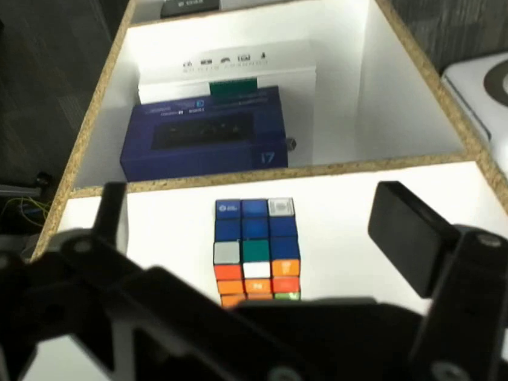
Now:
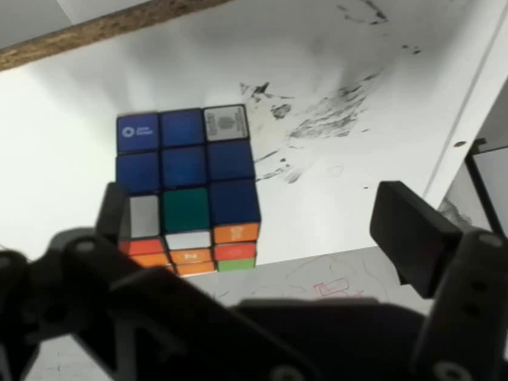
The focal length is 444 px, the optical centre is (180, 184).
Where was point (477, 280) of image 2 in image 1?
on the gripper
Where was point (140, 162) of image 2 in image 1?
moved
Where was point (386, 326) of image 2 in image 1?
on the gripper
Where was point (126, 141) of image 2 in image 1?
moved
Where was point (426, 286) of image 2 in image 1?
on the gripper
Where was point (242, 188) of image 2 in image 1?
moved
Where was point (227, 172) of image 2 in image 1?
moved
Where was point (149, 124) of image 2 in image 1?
moved
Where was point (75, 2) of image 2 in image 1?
hidden
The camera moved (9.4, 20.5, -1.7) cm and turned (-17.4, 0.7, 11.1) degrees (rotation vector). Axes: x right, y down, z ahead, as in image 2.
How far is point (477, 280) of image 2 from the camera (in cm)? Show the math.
Match in image 1: it moves with the camera, so can't triangulate
Depth by eye ~ 9.3 cm
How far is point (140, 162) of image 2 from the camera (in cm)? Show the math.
Match in image 1: it moved, so can't triangulate
Depth by eye ~ 19.9 cm
